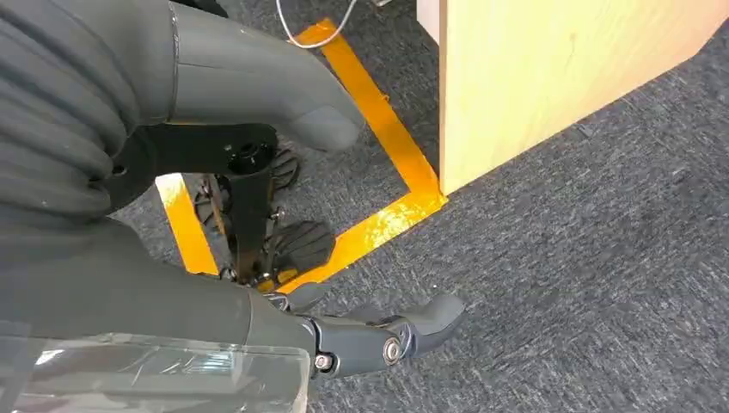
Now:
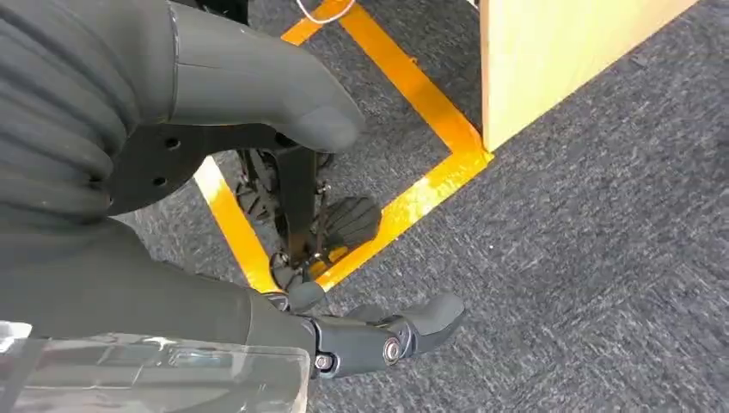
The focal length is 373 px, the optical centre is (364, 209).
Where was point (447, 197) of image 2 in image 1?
[400, 233]
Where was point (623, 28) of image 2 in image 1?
[573, 102]
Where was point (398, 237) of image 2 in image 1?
[348, 266]
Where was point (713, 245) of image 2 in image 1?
[630, 308]
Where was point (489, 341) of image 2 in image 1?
[422, 377]
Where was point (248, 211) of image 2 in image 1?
[204, 221]
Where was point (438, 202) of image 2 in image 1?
[391, 237]
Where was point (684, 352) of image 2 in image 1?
[594, 405]
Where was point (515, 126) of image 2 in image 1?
[470, 174]
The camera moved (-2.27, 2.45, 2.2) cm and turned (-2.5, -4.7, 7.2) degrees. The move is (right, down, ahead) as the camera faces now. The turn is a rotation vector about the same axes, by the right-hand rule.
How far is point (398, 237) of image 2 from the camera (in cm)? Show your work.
In image 1: (348, 266)
Lens distortion: small
Without the rotation = (348, 266) rotated by (2.5, 4.7, -7.2) degrees = (385, 249)
Parallax in x = 385 - 398 = -13 px
Pixels from centre = 385 - 364 = 21 px
Depth = (focal length × move right - pixels from centre × move ahead) / parallax = (373 × (-2.27) - 21 × 2.2) / (-13) = (-846.71 - 46.2) / (-13) = -892.91 / (-13) = 68.7 cm
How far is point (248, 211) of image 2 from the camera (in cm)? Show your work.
In image 1: (204, 221)
Lens distortion: small
Without the rotation = (204, 221) rotated by (2.5, 4.7, -7.2) degrees = (241, 222)
Parallax in y = 222 - 211 = 11 px
Pixels from centre = 222 - 209 = 13 px
Depth = (focal length × move down - pixels from centre × move ahead) / parallax = (373 × 2.45 - 13 × 2.2) / 11 = (913.85 - 28.6) / 11 = 885.25 / 11 = 80.5 cm
